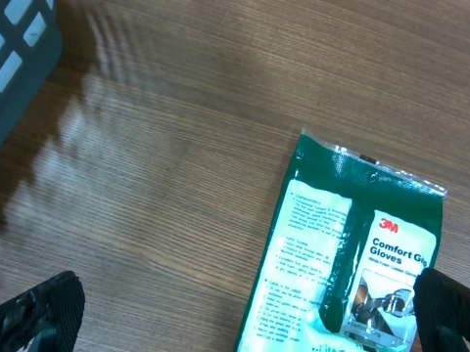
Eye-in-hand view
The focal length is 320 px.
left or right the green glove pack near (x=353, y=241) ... right
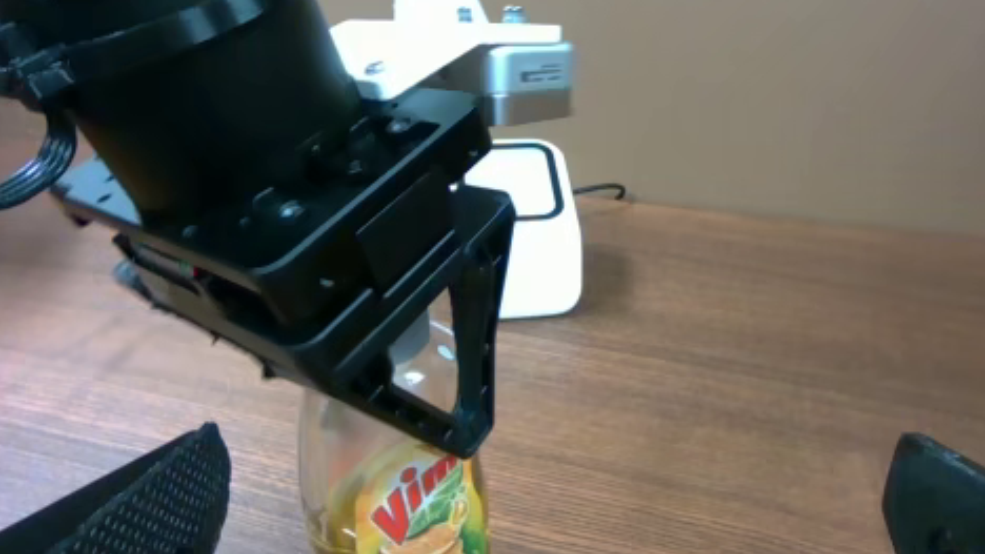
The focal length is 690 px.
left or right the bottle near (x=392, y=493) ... left
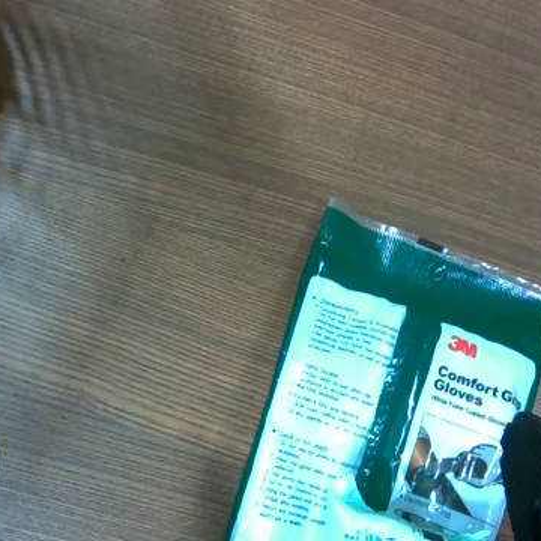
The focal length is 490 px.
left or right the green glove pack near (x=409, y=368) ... right
